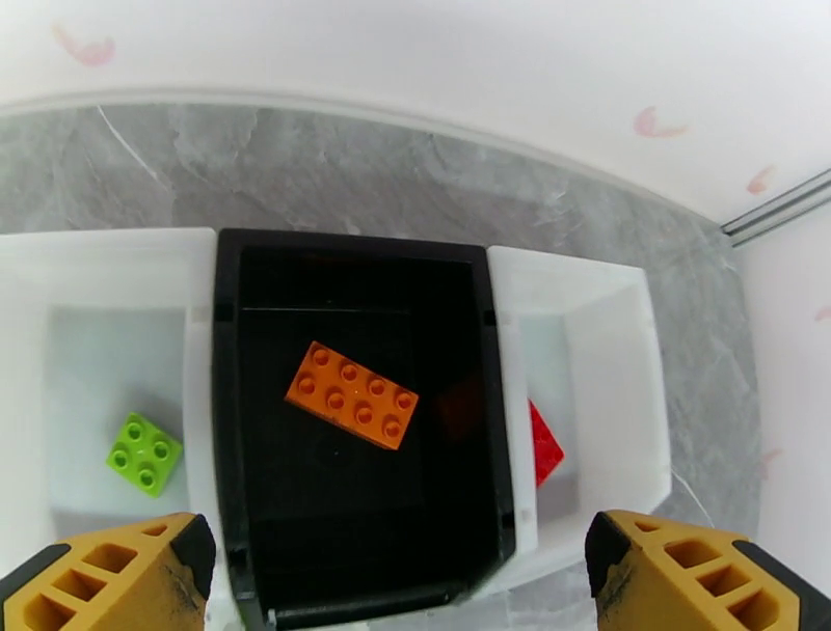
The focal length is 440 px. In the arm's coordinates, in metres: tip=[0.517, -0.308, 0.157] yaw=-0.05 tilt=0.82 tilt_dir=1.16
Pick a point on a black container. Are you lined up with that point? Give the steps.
Black container: pixel (344, 528)
Spot straight below the gripper: (312, 487)
Offset right in the picture ~ 0.017 m
Offset up in the picture ~ -0.023 m
Picture right, in the arm's axes = (cos(yaw), sin(yaw)) = (cos(-0.05), sin(-0.05)) = (0.999, -0.050)
Picture up, in the arm's axes = (-sin(yaw), cos(yaw)) = (0.050, 0.999)
Move = offset right * picture right + offset up * picture up = 0.017 * (0.999, -0.050) + (-0.023) * (0.050, 0.999) = (0.016, -0.024) m
Target = tip + move = (0.517, -0.308) + (0.016, -0.024) = (0.533, -0.332) m
Distance to move = sqrt(0.016**2 + (-0.024)**2) = 0.029 m
Lined up (within 0.02 m)? 0.029 >= 0.02, so no
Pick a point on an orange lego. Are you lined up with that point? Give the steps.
Orange lego: pixel (332, 386)
Spot straight below the gripper: (312, 487)
Offset right in the picture ~ 0.005 m
Offset up in the picture ~ 0.053 m
Picture right, in the arm's axes = (cos(yaw), sin(yaw)) = (cos(-0.05), sin(-0.05)) = (0.999, -0.050)
Picture up, in the arm's axes = (-sin(yaw), cos(yaw)) = (0.050, 0.999)
Move = offset right * picture right + offset up * picture up = 0.005 * (0.999, -0.050) + 0.053 * (0.050, 0.999) = (0.008, 0.053) m
Target = tip + move = (0.517, -0.308) + (0.008, 0.053) = (0.525, -0.255) m
Distance to move = sqrt(0.008**2 + 0.053**2) = 0.054 m
Lined up (within 0.02 m)? 0.054 >= 0.02, so no
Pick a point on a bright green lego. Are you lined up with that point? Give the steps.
Bright green lego: pixel (145, 455)
Spot straight below the gripper: (312, 487)
Offset right in the picture ~ -0.088 m
Offset up in the picture ~ 0.012 m
Picture right, in the arm's axes = (cos(yaw), sin(yaw)) = (cos(-0.05), sin(-0.05)) = (0.999, -0.050)
Picture up, in the arm's axes = (-sin(yaw), cos(yaw)) = (0.050, 0.999)
Move = offset right * picture right + offset up * picture up = -0.088 * (0.999, -0.050) + 0.012 * (0.050, 0.999) = (-0.087, 0.016) m
Target = tip + move = (0.517, -0.308) + (-0.087, 0.016) = (0.430, -0.292) m
Distance to move = sqrt((-0.087)**2 + 0.016**2) = 0.088 m
Lined up (within 0.02 m)? 0.088 >= 0.02, so no
